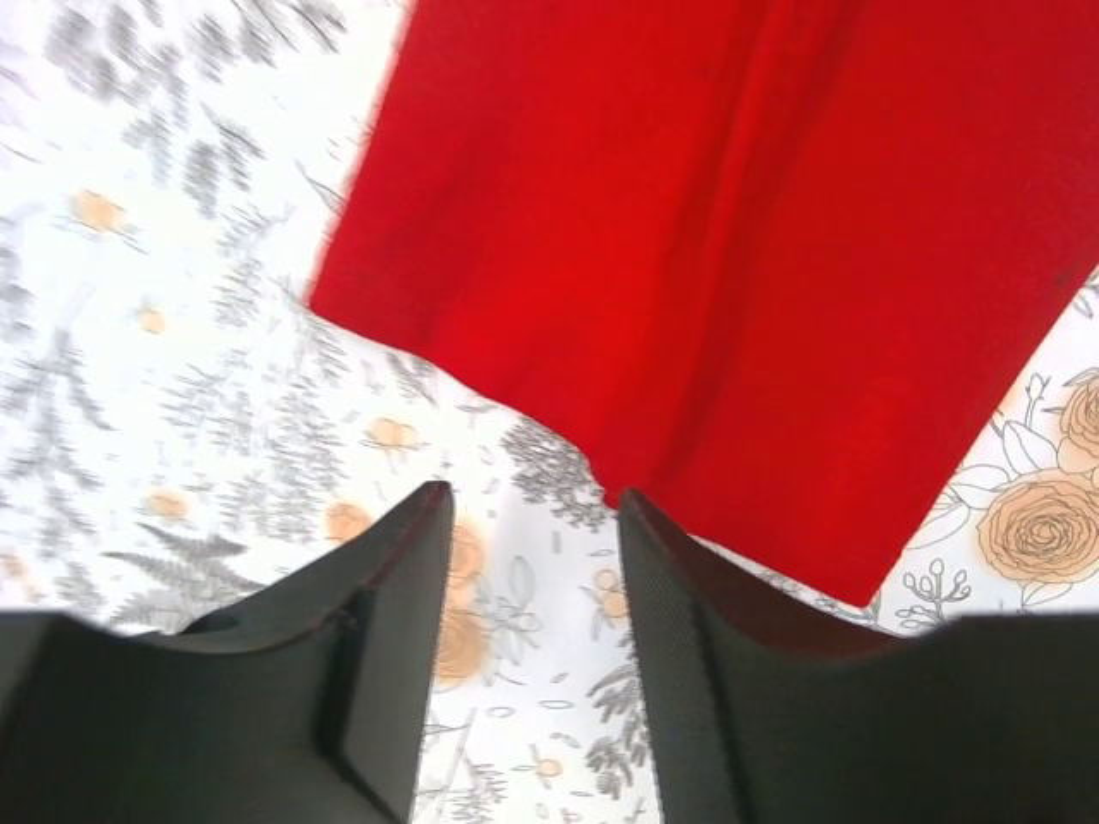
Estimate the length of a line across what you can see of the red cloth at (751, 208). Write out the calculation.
Physical size ≈ 20.7 cm
Opposite edges: (401, 61), (1045, 332)
Size in the image = sqrt((1045 - 401)^2 + (332 - 61)^2) = 699 px
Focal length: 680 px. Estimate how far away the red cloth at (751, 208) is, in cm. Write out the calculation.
Distance = focal length * physical size / size in the image = 680 * 20.7 / 699 = 20.1 cm
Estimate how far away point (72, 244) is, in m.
0.24
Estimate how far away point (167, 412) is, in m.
0.26
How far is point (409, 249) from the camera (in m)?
0.22
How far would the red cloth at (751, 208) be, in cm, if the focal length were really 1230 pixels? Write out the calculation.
Distance = focal length * physical size / size in the image = 1230 * 20.7 / 699 = 36.4 cm
